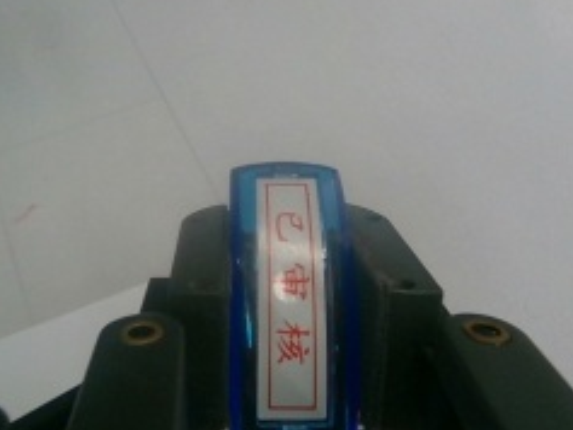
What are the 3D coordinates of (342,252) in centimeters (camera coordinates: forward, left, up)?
(8.8, -0.9, -0.6)

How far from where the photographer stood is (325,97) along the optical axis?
0.898 ft

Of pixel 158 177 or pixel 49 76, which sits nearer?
pixel 158 177

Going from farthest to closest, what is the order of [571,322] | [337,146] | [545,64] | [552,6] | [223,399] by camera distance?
[552,6]
[545,64]
[337,146]
[571,322]
[223,399]

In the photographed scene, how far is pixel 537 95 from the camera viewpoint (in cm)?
28.6

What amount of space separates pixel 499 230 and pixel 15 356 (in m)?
0.209

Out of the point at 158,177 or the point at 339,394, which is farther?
the point at 158,177

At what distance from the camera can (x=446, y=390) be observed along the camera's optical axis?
0.070 m

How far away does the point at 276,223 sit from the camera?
89mm

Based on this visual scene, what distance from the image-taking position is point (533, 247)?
0.238 meters

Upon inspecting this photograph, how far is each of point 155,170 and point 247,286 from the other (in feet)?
0.560

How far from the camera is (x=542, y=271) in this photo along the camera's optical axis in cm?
23.2

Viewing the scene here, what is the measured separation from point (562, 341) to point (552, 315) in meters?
0.011

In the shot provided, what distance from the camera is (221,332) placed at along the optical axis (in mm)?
75

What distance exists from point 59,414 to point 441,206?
0.680 feet

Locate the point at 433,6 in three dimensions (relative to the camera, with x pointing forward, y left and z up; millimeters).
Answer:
(317, -85, 122)

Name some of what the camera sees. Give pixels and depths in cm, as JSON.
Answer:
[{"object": "blue stamp", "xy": [293, 305], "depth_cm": 8.3}]

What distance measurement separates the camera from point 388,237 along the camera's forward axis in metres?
0.092
